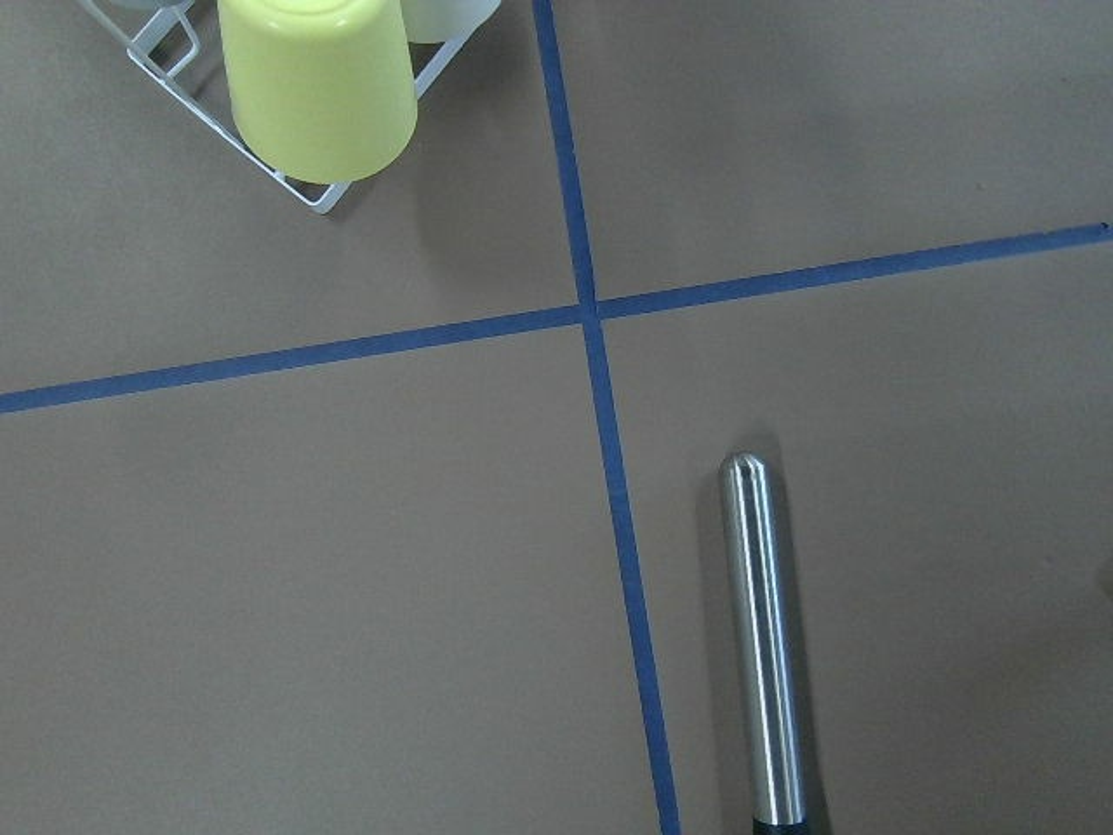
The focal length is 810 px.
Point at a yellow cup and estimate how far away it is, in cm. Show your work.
Position in the image: (319, 68)
Opposite edges: (230, 91), (414, 91)
Size in pixels = 414 - 230 = 184 px
Physical size ≈ 6.8 cm
Depth = focal length * physical size / size in pixels = 810 * 6.8 / 184 = 29.9 cm
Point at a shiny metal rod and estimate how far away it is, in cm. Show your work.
Position in the image: (748, 503)
Opposite edges: (739, 642), (784, 638)
Size in pixels = sqrt((784 - 739)^2 + (642 - 638)^2) = 45 px
Physical size ≈ 2.1 cm
Depth = focal length * physical size / size in pixels = 810 * 2.1 / 45 = 37.8 cm
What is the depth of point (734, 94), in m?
0.414
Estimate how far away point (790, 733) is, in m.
0.384
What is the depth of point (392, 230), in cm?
41.6
